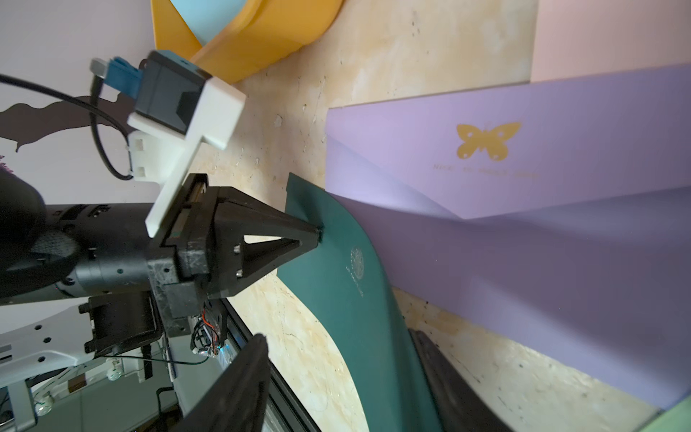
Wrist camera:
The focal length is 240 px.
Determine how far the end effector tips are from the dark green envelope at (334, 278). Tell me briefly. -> About 10.8 centimetres.
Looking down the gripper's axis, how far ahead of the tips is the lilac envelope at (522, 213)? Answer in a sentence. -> I'd say 3.7 centimetres.
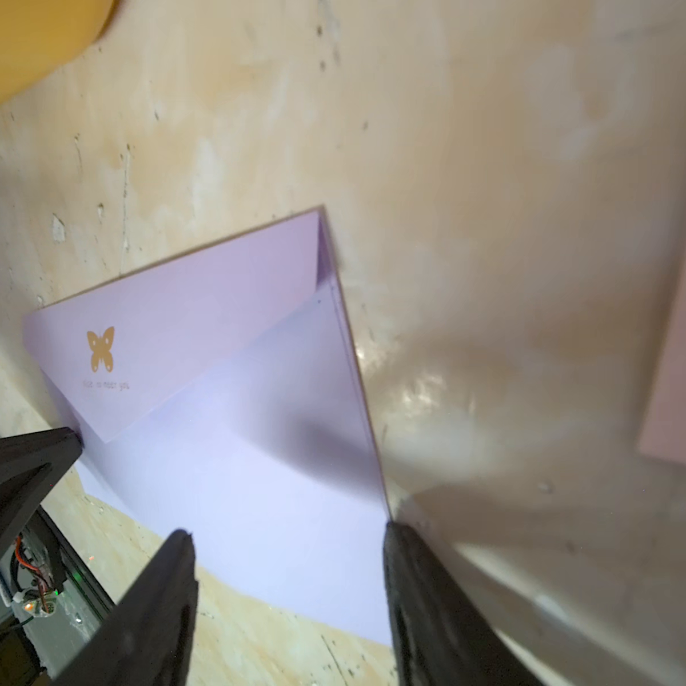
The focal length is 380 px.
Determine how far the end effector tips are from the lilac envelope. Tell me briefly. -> About 5.1 centimetres.
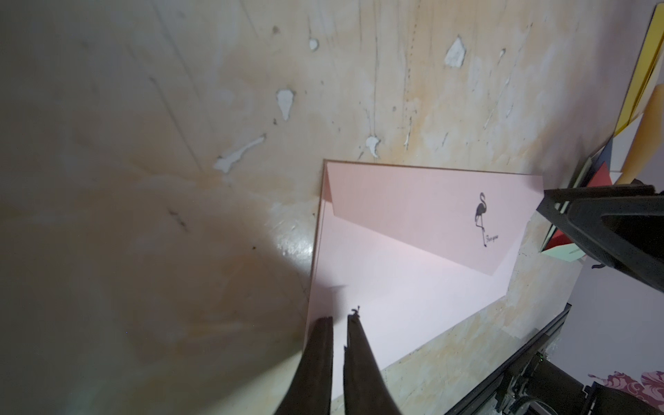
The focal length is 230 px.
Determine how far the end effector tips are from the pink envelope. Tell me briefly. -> About 6.0 centimetres.
